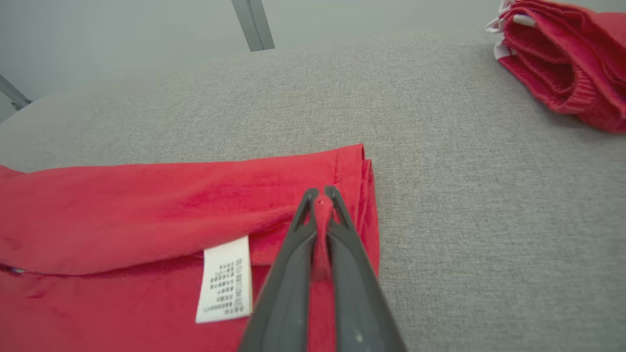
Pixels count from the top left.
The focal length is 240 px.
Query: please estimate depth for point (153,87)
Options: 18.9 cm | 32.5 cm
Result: 32.5 cm
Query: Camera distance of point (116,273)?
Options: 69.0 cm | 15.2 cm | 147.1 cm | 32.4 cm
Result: 15.2 cm
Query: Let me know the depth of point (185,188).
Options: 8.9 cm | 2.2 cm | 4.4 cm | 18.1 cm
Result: 18.1 cm
